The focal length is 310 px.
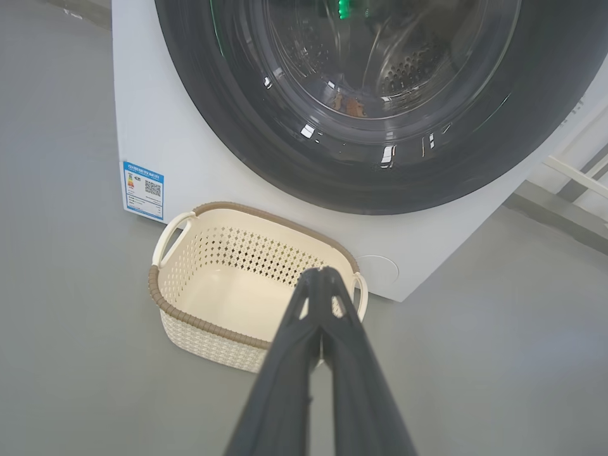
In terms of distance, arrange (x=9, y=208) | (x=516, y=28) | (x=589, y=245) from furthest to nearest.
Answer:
(x=589, y=245) > (x=9, y=208) > (x=516, y=28)

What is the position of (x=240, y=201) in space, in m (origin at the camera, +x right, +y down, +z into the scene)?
(-0.103, -0.043, 0.518)

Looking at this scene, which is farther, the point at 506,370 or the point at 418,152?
the point at 506,370

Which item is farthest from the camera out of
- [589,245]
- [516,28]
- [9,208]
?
[589,245]

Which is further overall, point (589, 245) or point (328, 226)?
point (589, 245)

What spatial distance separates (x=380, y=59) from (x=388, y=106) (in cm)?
5.9

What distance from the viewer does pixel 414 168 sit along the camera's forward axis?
0.397 metres

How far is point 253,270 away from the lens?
58.6cm

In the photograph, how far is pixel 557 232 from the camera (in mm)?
1201

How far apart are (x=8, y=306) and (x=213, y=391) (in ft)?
0.975

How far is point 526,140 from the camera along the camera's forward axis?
1.104 ft

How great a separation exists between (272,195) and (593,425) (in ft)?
2.670

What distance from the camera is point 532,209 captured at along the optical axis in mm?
1197

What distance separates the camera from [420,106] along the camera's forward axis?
1.268 feet

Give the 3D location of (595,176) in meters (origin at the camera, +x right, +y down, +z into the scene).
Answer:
(1.276, -0.226, 1.214)

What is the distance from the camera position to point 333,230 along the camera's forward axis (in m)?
0.533

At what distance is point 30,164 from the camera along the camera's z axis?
588 mm

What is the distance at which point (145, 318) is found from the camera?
480mm

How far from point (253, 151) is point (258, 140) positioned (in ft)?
0.052

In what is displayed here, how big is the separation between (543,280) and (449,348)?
54.7 centimetres

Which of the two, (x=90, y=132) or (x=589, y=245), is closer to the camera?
(x=90, y=132)

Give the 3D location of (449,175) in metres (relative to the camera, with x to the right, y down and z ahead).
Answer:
(0.189, -0.068, 0.384)

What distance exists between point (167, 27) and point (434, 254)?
0.505 meters
